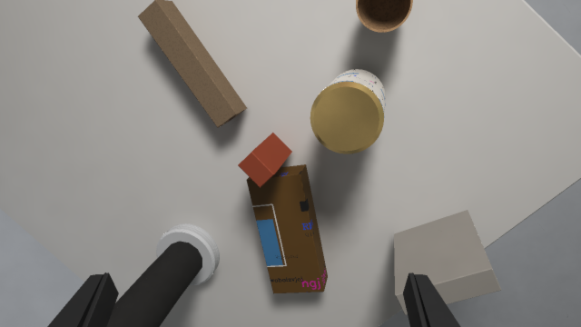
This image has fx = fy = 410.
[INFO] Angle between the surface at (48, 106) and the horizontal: 0 deg
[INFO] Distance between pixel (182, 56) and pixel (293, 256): 10.8 in
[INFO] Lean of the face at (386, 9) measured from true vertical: 90 deg
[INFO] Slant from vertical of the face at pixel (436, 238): 0 deg
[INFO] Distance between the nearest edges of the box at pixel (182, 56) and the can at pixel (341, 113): 4.0 in
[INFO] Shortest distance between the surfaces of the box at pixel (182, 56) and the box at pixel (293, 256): 2.8 in
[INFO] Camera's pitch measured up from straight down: 22 deg
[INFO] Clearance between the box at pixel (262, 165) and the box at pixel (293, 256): 0.2 in
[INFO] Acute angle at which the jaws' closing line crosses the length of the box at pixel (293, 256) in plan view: 79 deg
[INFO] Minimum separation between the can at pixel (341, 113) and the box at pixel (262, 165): 2.8 in
